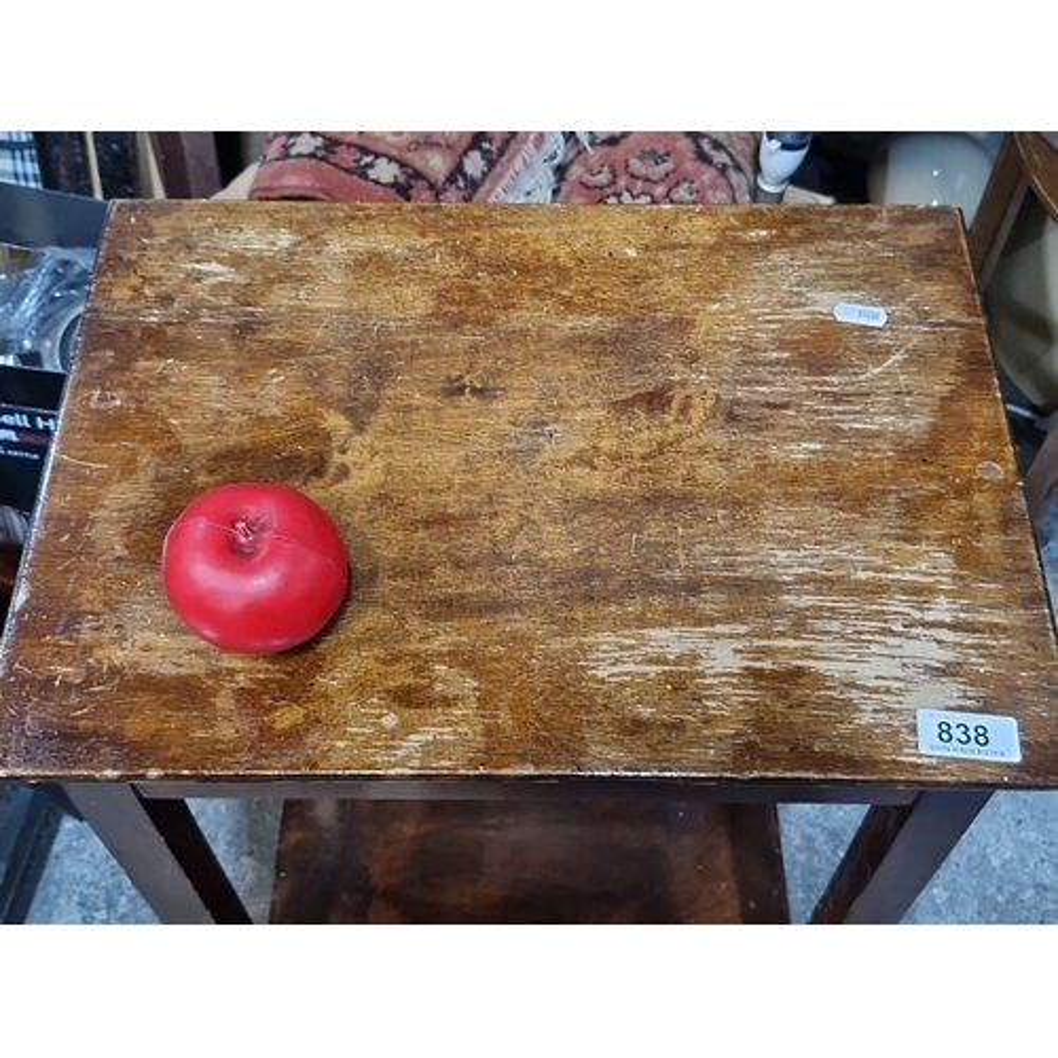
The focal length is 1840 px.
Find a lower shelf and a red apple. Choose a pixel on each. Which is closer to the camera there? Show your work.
Lower shelf: at (530, 860), depth ≈ 110.0 cm
Red apple: at (254, 568), depth ≈ 78.9 cm
Compare the depths: 78.9 < 110.0
Closer: red apple
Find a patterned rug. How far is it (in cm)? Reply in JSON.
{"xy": [508, 166], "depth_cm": 128.7}
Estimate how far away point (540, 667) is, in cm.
82.9
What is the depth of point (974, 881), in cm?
119.4
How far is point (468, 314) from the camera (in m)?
0.941
